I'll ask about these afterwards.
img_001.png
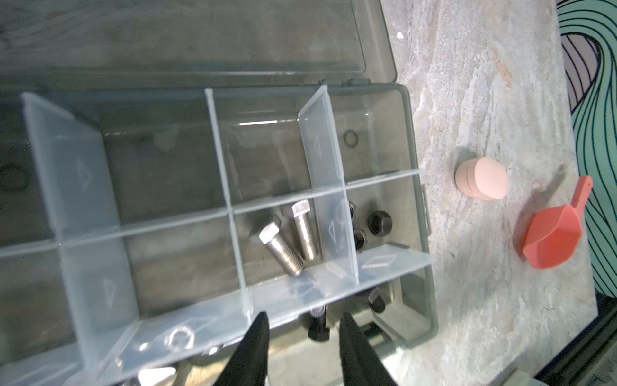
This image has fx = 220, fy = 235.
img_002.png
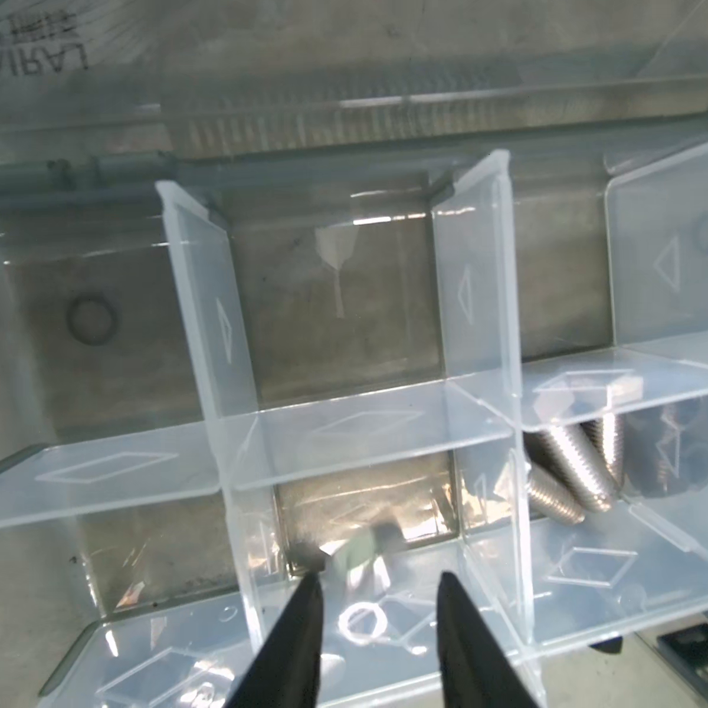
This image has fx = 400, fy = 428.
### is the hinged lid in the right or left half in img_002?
right

